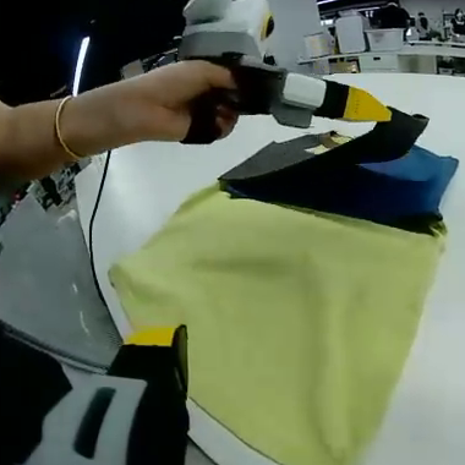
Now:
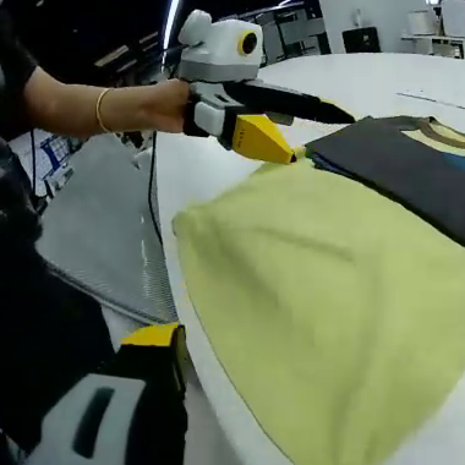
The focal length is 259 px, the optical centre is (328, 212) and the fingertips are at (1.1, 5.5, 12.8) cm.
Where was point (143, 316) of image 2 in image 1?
[100, 367]
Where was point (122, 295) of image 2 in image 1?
[79, 352]
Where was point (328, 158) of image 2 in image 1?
[242, 186]
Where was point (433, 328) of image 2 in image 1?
[373, 313]
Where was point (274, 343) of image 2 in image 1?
[233, 363]
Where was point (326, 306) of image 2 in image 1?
[271, 318]
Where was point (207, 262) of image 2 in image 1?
[150, 306]
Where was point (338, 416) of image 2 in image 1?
[313, 413]
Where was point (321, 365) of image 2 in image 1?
[281, 370]
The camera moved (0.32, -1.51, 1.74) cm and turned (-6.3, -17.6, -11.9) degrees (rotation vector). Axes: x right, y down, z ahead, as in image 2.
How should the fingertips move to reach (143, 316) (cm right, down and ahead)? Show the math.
In image 1: (100, 367)
Lens distortion: too large to triangulate
Depth by eye ≈ 19.0 cm
Right of the camera ≈ -17.9 cm
Down from the camera ≈ 10.1 cm
Offset = (right, down, depth) - fingertips = (-17.9, 10.1, 19.0) - (1.1, 5.5, 12.8) = (-19.0, 4.6, 6.2) cm
If I closed now, would that point be between the fingertips? no
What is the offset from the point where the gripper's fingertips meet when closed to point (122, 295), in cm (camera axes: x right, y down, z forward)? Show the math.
In image 1: (79, 352)
Lens distortion: too large to triangulate
Depth by eye ≈ 18.3 cm
Right of the camera ≈ -19.9 cm
Down from the camera ≈ 8.1 cm
Offset = (right, down, depth) - fingertips = (-19.9, 8.1, 18.3) - (1.1, 5.5, 12.8) = (-21.0, 2.6, 5.5) cm
If I closed now, would that point be between the fingertips? no
